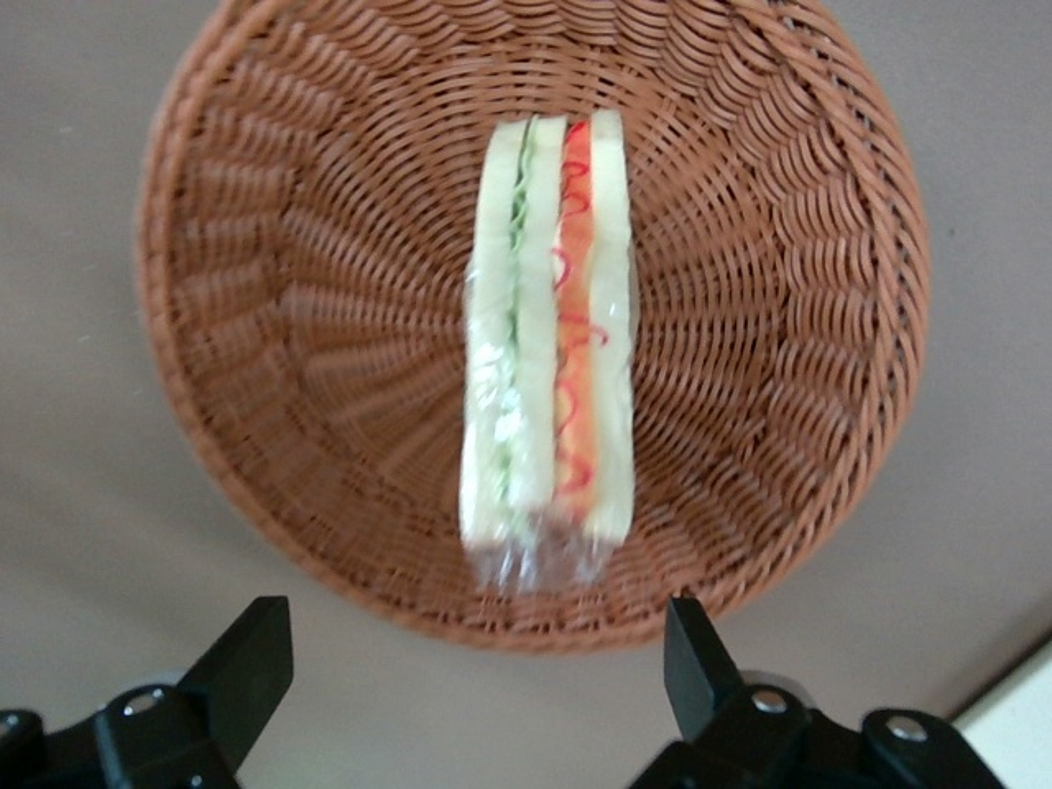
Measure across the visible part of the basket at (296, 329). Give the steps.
Physical span ≈ 28.8 cm
Edge pixels: (147, 327), (926, 327)
Span in pixels = 926 − 147 = 779 px
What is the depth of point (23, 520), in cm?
37.5
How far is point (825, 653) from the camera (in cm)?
34.2
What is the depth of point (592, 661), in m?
0.364
